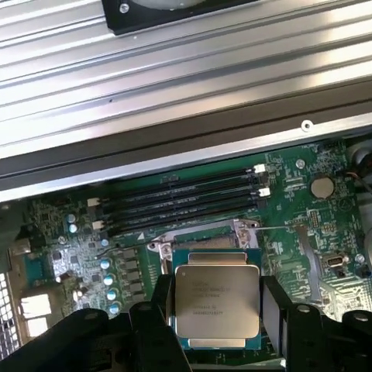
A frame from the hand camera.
farther from camera: the cpu located at column 216, row 301 than point column 266, row 176?
A) No
B) Yes
A

Which of these is closer to the viewer: the green motherboard located at column 86, row 247 or point column 205, row 302?
A) point column 205, row 302
B) the green motherboard located at column 86, row 247
A

What's the range from the camera to point column 127, row 242?
A) 439 millimeters
B) 675 millimeters
C) 286 millimeters
D) 1038 millimeters
C

Could you figure out which of point column 325, row 163 and point column 219, row 132 is farther away?
A) point column 219, row 132
B) point column 325, row 163
B

What's the camera depth reading for point column 332, row 283?
A) 129 millimeters
B) 273 millimeters
C) 575 millimeters
D) 1214 millimeters
B

Determine the distance from point column 205, row 302 to the green motherboard located at column 86, row 247.
A) 184 millimeters
B) 1006 millimeters
C) 324 millimeters
D) 571 millimeters
A

Depth estimate for point column 352, row 152, please.
A) 289 millimeters
B) 164 millimeters
C) 511 millimeters
D) 902 millimeters
A

